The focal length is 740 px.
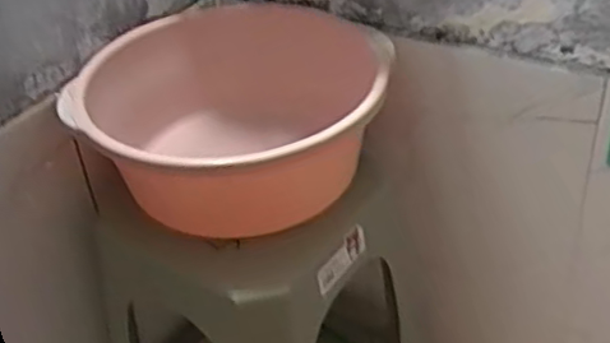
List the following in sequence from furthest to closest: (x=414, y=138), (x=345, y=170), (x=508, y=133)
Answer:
(x=414, y=138), (x=508, y=133), (x=345, y=170)

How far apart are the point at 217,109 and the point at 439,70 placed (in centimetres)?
30.6

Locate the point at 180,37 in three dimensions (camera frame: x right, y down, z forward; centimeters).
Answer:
(-16.4, -17.7, 98.5)

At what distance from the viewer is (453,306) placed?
1.202 metres

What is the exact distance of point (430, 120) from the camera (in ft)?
3.305

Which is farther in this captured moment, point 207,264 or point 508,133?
point 508,133

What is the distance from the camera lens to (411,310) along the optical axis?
121.3 cm

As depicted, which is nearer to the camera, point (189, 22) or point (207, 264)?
point (207, 264)

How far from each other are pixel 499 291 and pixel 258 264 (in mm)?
500

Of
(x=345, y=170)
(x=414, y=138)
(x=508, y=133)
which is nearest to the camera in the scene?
(x=345, y=170)

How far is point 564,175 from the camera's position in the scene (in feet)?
3.111

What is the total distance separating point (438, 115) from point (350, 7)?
187mm

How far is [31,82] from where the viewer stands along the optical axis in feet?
2.854

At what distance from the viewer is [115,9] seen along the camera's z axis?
0.933 m

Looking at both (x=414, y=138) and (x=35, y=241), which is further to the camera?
(x=414, y=138)

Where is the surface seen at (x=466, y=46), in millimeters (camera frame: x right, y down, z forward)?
(200, -155, 917)

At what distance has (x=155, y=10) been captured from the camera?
101.3 centimetres

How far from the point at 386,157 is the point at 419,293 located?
0.244 metres

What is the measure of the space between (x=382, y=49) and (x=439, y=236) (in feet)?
1.257

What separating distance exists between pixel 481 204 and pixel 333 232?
0.329 m

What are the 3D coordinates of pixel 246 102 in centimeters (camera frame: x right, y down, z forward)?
(-8.0, -9.5, 102.1)

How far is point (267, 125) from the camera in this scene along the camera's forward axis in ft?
3.346

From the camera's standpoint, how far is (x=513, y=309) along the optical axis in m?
1.160
